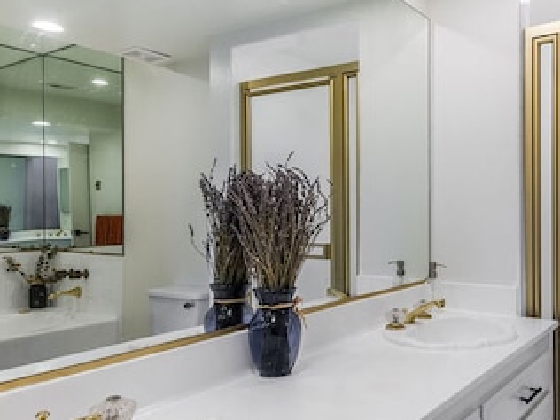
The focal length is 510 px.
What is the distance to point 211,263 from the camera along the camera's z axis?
53.3 inches

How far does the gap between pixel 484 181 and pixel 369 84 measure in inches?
24.3

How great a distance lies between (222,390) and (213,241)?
36 centimetres

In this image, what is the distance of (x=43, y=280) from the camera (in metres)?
1.13

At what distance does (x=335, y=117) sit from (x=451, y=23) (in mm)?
772

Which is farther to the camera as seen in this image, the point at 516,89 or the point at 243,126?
the point at 516,89

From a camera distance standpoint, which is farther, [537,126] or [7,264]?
[537,126]

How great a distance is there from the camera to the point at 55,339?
113 cm

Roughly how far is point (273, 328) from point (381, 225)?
2.50 feet

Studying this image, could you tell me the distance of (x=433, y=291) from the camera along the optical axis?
2.12 meters

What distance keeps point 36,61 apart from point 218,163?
1.43 ft

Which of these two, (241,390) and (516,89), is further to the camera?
(516,89)

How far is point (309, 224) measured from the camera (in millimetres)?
1381

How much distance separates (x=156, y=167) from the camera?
1278 mm

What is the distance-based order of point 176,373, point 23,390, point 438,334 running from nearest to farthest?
1. point 23,390
2. point 176,373
3. point 438,334

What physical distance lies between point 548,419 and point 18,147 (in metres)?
1.82

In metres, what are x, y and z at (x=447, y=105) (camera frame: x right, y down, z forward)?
(0.72, -0.45, 2.08)

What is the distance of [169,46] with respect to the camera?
1.29 metres

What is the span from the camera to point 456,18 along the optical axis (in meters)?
2.07

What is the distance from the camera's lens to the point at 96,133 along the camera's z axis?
120cm

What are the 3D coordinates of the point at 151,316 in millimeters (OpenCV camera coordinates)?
(-281, 247, 1264)

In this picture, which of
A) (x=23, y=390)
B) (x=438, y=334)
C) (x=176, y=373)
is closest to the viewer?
(x=23, y=390)

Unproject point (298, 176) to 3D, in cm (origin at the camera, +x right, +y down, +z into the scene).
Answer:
(6, -9, 145)
